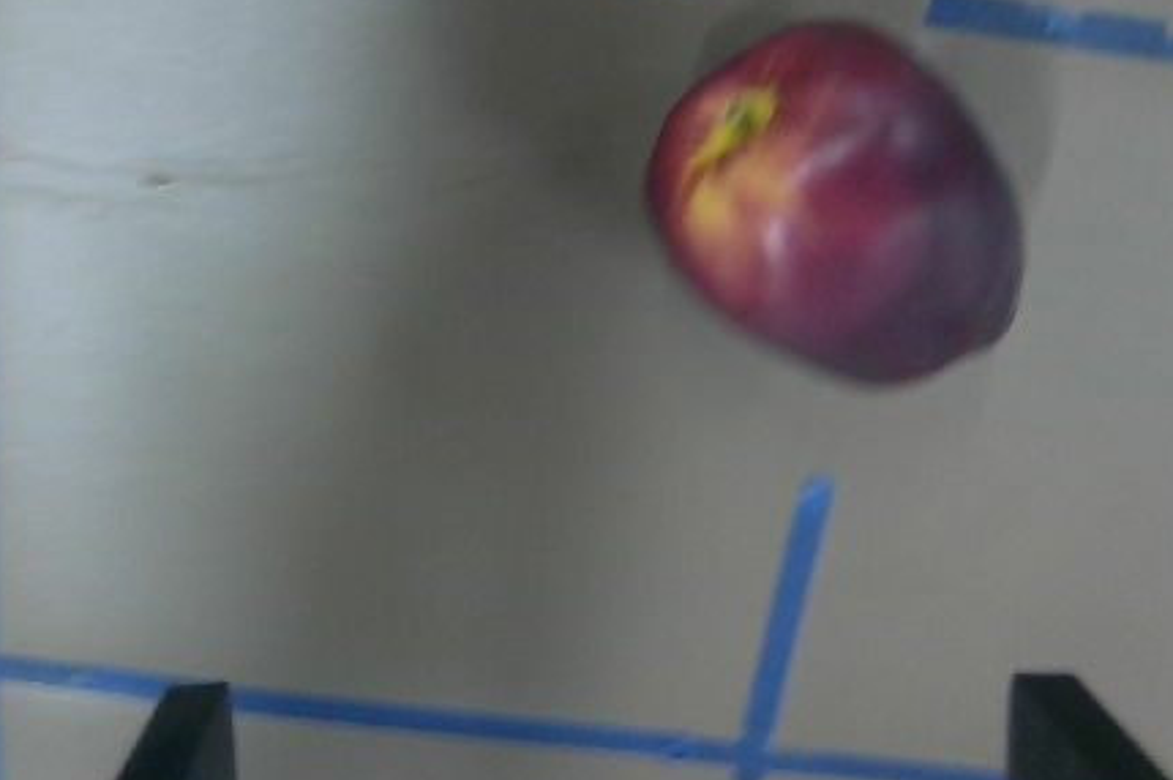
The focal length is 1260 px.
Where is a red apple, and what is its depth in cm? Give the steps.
Position in the image: (830, 197)
Edge pixels: (742, 56), (932, 371)
Span in pixels = √((932 - 742)² + (371 - 56)²) = 368 px
True span ≈ 8.8 cm
Distance = focal length · true span / span in pixels = 1260 · 8.8 / 368 = 30.1 cm
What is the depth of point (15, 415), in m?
0.357
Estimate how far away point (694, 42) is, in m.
0.315
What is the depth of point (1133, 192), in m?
0.328
